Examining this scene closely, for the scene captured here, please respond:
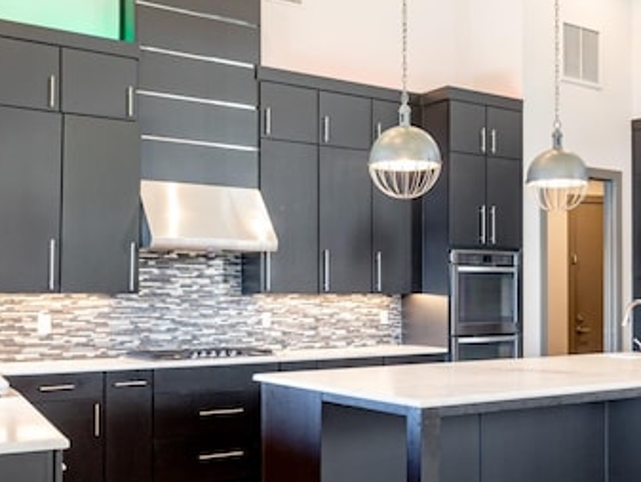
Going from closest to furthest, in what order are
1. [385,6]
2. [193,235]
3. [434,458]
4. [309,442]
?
[434,458] → [309,442] → [193,235] → [385,6]

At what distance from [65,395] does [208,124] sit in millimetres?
2021

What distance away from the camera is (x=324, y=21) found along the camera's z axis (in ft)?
23.3

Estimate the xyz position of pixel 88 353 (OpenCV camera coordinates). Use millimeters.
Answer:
(-1503, 737, 5923)

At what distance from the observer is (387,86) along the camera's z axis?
729 centimetres

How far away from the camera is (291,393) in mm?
4234

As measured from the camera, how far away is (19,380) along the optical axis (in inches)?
201

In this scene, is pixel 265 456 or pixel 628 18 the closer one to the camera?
pixel 265 456

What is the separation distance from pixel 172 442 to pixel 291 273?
151cm

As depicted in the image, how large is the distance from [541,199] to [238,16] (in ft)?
7.93

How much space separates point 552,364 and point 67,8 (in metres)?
3.87

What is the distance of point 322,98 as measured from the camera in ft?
21.6

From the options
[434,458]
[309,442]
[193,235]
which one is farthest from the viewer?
[193,235]

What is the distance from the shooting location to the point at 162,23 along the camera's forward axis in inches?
235

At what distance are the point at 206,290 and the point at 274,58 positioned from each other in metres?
1.85

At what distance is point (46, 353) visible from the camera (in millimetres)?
5778

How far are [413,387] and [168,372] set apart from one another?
2195 millimetres

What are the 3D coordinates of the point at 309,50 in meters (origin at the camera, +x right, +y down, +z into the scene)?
(-0.08, -1.47, 7.00)

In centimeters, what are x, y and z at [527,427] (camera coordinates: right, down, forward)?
(112, 101, 466)

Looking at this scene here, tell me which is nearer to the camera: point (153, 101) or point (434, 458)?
point (434, 458)

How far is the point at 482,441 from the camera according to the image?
449 cm

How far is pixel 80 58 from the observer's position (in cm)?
563
